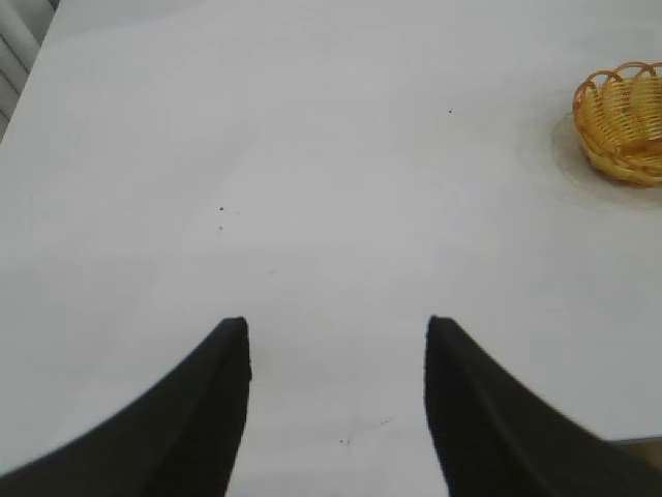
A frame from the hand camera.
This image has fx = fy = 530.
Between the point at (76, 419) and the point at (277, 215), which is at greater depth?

The point at (277, 215)

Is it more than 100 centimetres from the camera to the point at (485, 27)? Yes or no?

No

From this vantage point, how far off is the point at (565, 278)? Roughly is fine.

~39 centimetres

